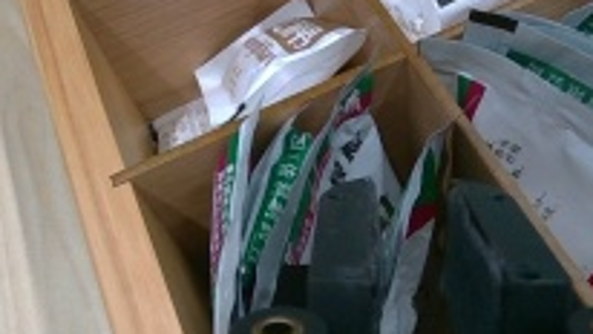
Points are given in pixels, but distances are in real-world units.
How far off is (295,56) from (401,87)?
0.105ft

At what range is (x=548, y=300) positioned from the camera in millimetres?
70

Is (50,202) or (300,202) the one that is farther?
(50,202)

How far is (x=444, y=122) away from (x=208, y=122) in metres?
0.082

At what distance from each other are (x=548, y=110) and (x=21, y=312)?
17.1cm

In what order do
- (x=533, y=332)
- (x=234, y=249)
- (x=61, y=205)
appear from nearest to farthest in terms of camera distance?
(x=533, y=332) < (x=234, y=249) < (x=61, y=205)

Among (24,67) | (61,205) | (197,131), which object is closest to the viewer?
(197,131)

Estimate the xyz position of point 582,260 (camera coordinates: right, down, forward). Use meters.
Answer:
(0.063, 0.021, 0.132)

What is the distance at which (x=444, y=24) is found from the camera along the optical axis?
146 millimetres

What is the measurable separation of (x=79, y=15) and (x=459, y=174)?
0.365ft

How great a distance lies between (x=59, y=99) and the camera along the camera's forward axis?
0.151m

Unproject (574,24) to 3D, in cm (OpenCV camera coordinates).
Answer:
(6.5, -3.3, 14.1)

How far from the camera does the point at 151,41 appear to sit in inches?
7.85

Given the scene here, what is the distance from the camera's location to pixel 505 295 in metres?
0.070

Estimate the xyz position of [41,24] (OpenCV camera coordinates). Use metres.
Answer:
(-0.064, -0.036, 0.167)

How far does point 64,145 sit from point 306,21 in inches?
3.06

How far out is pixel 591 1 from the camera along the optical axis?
14.8cm

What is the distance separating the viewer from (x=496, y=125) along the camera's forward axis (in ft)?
0.469

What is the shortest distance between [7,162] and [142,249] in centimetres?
13.9

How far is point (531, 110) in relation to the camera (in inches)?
5.31

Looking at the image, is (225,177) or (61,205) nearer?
(225,177)

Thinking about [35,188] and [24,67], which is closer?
[35,188]

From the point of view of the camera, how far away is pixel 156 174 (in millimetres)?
138
